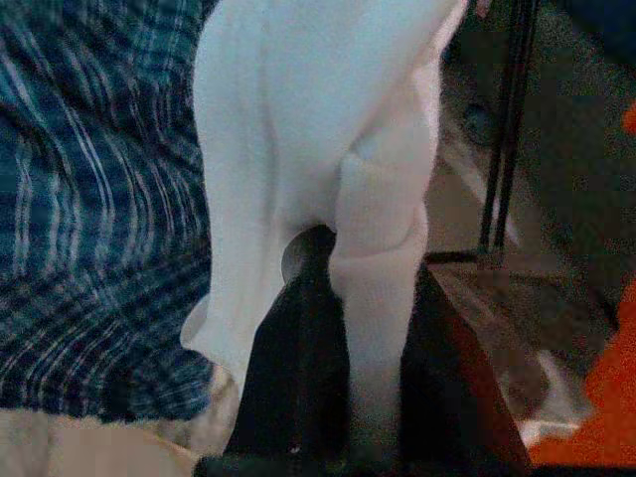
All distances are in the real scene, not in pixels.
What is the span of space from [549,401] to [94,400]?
683 mm

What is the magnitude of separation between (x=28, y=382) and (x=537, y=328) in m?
0.773

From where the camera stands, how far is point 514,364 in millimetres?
710

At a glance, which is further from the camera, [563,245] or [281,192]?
[563,245]

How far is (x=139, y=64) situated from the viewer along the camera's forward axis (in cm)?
18.9

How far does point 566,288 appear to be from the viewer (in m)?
0.788

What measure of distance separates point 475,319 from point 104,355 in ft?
2.201

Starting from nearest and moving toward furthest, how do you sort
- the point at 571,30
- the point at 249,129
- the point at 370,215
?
the point at 370,215, the point at 249,129, the point at 571,30

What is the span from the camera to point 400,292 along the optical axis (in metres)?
0.060

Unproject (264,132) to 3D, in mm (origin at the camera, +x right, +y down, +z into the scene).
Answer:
(-11, -20, 78)

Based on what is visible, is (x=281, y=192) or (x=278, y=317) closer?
(x=278, y=317)

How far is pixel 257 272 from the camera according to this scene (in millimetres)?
115

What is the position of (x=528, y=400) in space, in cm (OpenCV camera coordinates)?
(34.8, 27.9, 67.0)

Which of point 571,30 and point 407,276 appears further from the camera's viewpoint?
point 571,30

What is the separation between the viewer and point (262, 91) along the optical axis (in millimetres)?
71

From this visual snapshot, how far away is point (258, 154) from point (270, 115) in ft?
0.044

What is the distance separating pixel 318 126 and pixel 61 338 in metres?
0.258

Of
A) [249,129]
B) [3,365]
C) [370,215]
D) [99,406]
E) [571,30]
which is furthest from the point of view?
[571,30]

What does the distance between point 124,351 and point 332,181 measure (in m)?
0.265

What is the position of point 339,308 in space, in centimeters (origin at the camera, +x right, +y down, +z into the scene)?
(0.3, 1.2, 6.2)

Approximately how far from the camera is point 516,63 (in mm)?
626

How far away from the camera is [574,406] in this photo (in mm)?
658

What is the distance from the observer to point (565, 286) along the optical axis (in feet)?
2.595
